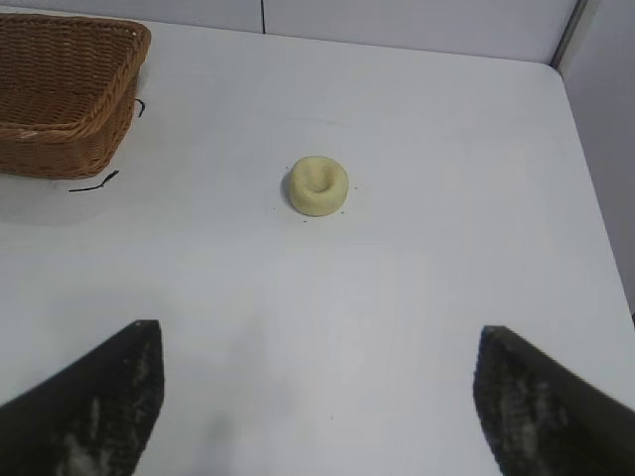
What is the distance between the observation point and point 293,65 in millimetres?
662

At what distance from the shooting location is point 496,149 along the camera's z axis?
559mm

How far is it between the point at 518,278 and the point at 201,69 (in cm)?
45.4

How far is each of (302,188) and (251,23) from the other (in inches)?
13.55

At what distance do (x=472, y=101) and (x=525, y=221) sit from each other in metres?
0.203

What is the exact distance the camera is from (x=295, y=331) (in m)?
0.394

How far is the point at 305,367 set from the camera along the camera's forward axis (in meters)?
0.374

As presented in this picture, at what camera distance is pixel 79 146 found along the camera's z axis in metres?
0.452

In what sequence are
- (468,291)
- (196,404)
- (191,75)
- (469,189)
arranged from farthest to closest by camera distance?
1. (191,75)
2. (469,189)
3. (468,291)
4. (196,404)

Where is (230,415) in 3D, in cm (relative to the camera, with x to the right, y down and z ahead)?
(-6.1, 12.8, 34.9)

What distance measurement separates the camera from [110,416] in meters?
0.094

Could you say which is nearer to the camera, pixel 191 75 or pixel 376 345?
pixel 376 345

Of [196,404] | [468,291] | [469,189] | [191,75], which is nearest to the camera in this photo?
[196,404]

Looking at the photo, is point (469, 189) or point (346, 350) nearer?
point (346, 350)

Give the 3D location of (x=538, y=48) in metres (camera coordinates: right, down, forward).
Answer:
(0.284, -0.234, 0.671)

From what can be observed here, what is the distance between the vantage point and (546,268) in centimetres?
44.5

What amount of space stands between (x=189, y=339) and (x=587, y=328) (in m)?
0.310

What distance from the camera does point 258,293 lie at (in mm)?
417

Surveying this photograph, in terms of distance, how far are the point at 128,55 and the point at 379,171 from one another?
27.8cm

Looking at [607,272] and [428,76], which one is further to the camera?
[428,76]

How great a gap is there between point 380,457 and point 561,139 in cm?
41.6

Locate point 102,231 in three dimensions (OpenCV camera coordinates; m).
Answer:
(-0.193, 0.004, 0.454)

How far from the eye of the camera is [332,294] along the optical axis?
419 mm
